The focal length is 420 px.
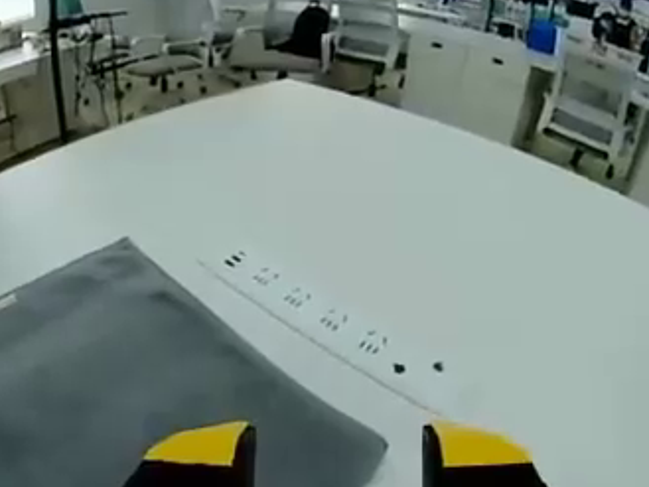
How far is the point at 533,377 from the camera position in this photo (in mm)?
318

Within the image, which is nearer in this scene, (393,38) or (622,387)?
(622,387)

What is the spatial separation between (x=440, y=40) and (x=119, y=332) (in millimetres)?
2513

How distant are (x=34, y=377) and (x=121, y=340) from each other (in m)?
0.089

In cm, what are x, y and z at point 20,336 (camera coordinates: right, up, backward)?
(-28.4, -8.7, -30.7)

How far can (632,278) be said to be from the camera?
1.439 feet

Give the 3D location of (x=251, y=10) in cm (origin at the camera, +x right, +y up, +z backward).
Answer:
(-63.0, 200.4, -315.4)

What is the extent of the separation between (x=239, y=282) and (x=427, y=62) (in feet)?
7.917

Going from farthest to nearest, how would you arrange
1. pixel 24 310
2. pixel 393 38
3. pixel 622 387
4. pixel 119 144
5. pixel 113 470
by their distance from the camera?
pixel 393 38
pixel 119 144
pixel 24 310
pixel 622 387
pixel 113 470

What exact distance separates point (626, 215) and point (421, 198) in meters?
0.385

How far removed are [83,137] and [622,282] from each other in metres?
3.005

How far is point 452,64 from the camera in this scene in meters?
2.277

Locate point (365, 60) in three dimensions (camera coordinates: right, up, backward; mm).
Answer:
(269, 1194, -2521)

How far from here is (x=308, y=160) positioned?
628 mm

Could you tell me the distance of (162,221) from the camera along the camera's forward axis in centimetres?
47.3

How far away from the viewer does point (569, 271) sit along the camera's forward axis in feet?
1.459

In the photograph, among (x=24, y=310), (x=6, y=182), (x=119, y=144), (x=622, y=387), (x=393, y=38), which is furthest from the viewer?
(x=393, y=38)

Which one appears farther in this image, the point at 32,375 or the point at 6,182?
the point at 6,182

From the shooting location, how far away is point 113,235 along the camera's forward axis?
44.4cm

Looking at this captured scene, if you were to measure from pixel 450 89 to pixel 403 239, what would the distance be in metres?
2.212

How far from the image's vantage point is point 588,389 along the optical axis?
0.304 m

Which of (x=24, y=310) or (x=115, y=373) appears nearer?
(x=115, y=373)

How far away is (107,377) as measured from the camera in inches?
11.43
